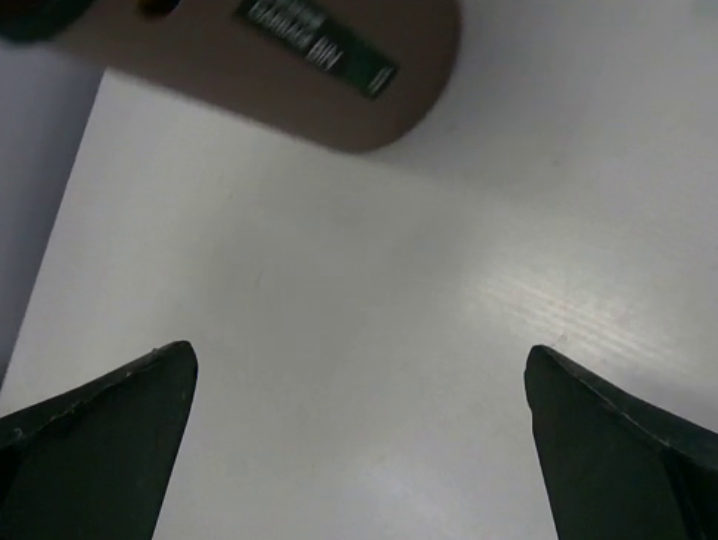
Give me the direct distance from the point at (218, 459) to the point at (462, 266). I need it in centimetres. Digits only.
27.9
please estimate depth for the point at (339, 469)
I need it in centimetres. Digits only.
42.3
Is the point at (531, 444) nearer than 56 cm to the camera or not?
yes
